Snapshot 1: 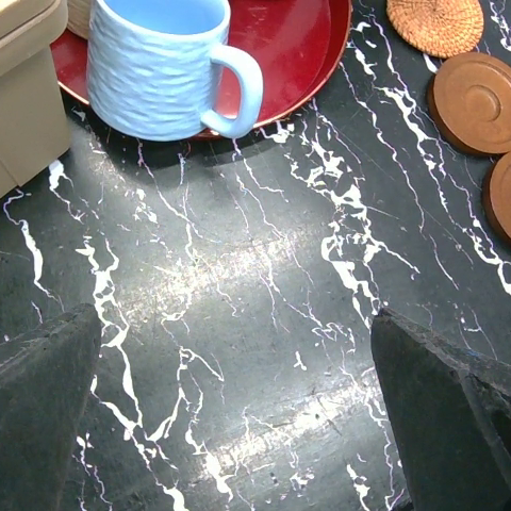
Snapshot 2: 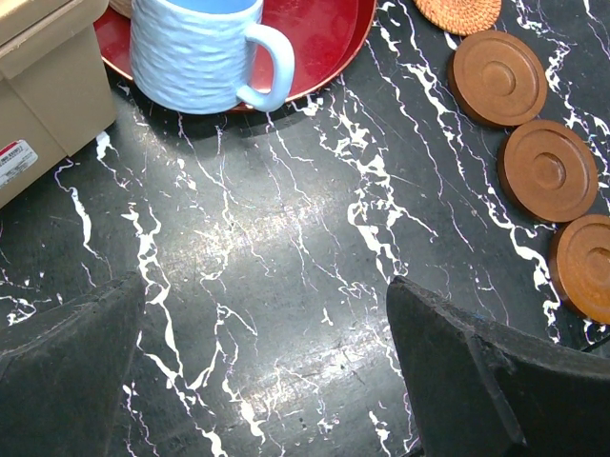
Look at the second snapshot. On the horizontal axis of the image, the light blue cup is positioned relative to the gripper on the left.
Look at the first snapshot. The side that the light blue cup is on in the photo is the left.
